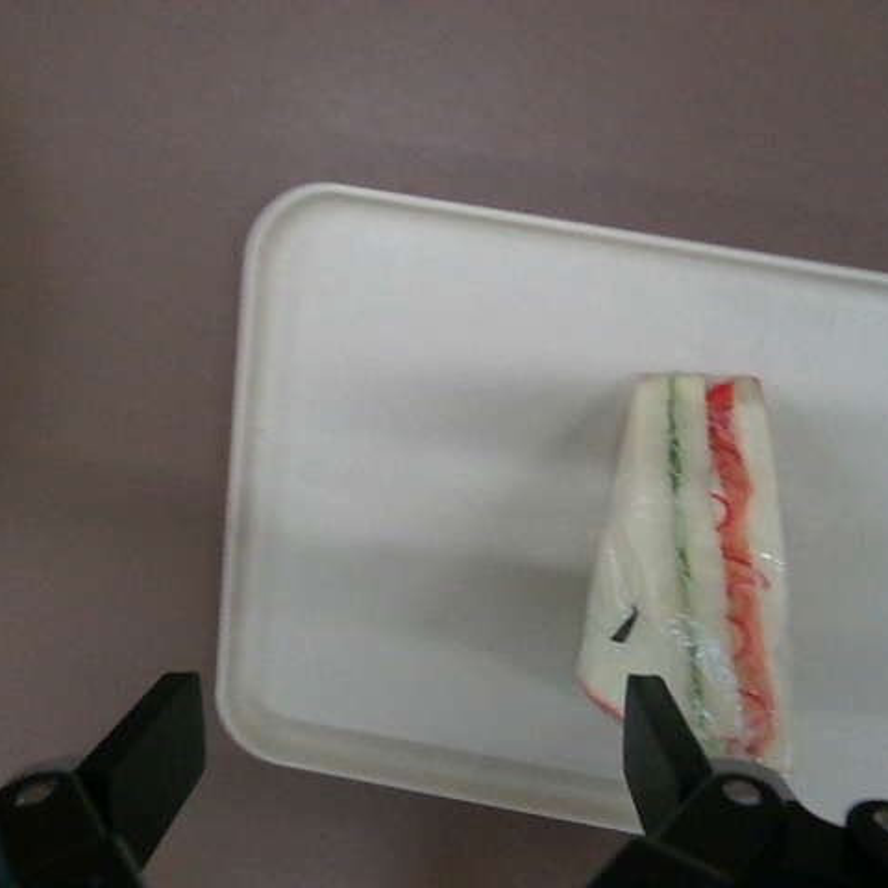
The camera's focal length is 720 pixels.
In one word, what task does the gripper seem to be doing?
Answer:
Grasping
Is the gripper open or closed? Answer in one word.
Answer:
Open
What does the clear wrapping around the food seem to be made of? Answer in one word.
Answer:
Plastic
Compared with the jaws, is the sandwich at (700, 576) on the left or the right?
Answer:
Right
